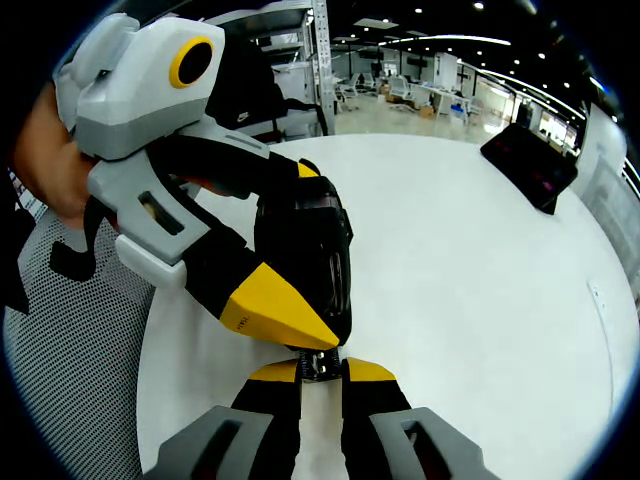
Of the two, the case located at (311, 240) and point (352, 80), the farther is point (352, 80).
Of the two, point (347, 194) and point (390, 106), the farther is point (390, 106).
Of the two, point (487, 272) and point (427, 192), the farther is point (427, 192).
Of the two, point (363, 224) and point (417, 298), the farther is point (363, 224).
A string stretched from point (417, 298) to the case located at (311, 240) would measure 4.3 inches.
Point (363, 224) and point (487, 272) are 5.3 inches apart.
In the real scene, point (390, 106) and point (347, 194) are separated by 164.5 inches, point to point.
